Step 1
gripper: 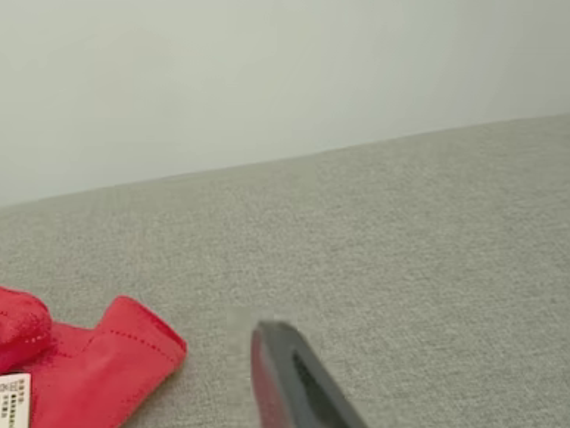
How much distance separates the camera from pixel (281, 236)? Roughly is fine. 0.36 meters
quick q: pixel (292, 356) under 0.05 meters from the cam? No
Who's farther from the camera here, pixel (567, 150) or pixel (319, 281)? Pixel (567, 150)
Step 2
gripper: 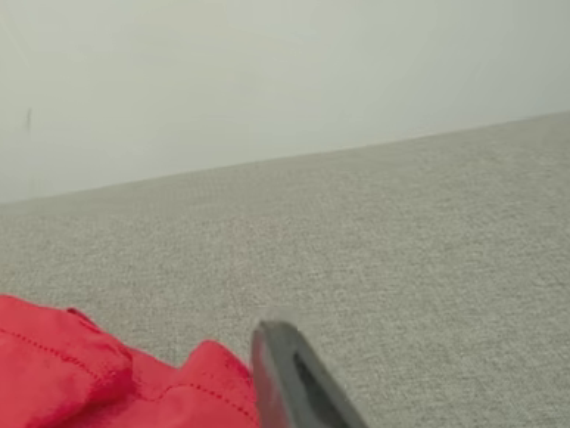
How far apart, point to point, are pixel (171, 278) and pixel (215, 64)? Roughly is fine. 0.33 meters
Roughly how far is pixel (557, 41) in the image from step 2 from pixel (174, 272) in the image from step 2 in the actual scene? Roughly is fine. 0.44 meters
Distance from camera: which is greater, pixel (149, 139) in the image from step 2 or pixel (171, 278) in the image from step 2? Pixel (149, 139) in the image from step 2
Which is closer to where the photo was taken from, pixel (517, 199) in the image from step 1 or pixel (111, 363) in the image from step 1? Pixel (111, 363) in the image from step 1
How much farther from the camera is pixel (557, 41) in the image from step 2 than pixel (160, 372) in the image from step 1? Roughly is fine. 0.39 meters
